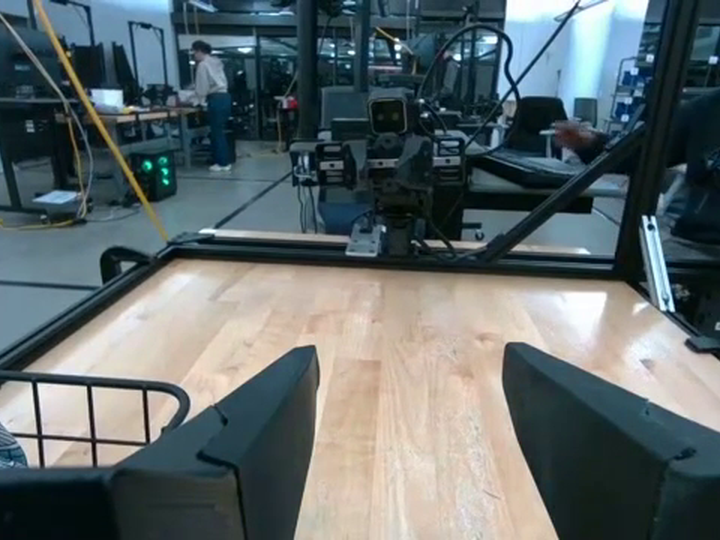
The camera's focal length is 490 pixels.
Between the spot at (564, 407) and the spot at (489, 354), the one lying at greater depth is the spot at (489, 354).
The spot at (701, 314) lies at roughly 74.6 cm from the camera.
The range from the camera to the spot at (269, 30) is 497.9 cm.
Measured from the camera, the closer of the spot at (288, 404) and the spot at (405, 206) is the spot at (288, 404).
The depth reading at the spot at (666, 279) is 67.2 cm.
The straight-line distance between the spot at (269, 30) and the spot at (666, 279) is 514.2 cm.
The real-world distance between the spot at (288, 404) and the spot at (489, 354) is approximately 47.5 cm.
